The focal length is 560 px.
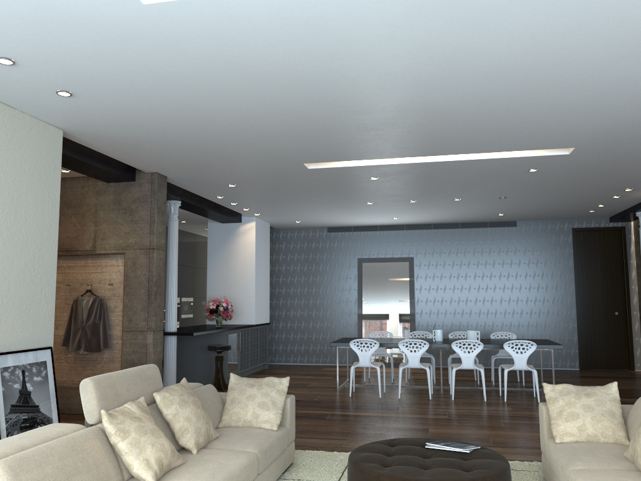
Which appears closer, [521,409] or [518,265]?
[521,409]

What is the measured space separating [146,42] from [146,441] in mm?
2402

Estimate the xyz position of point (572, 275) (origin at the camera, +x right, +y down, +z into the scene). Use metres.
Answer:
(5.05, 0.71, 11.13)

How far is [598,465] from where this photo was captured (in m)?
3.35

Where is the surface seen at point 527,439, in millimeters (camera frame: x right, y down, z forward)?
(2047, 1972, 5492)

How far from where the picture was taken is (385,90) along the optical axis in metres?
4.30

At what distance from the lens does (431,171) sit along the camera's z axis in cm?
701

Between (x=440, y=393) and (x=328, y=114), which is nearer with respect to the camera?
(x=328, y=114)

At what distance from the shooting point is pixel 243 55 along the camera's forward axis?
3.67 meters

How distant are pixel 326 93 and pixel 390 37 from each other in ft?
3.29

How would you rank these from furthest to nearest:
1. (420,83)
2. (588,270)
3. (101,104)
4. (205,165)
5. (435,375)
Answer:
(588,270) > (435,375) > (205,165) > (101,104) > (420,83)

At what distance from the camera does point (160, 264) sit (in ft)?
22.9

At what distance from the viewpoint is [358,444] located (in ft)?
17.5

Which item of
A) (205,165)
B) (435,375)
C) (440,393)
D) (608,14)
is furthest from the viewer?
(435,375)

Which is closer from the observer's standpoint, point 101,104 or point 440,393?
point 101,104

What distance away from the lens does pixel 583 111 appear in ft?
15.8

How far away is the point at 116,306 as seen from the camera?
701cm

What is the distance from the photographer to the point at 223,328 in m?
9.10

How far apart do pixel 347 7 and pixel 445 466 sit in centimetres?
279

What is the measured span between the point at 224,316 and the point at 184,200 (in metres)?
2.41

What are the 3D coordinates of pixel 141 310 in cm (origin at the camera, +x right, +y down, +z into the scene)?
(-220, 86, 682)

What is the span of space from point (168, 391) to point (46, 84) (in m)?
2.44

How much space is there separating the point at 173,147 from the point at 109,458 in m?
3.59
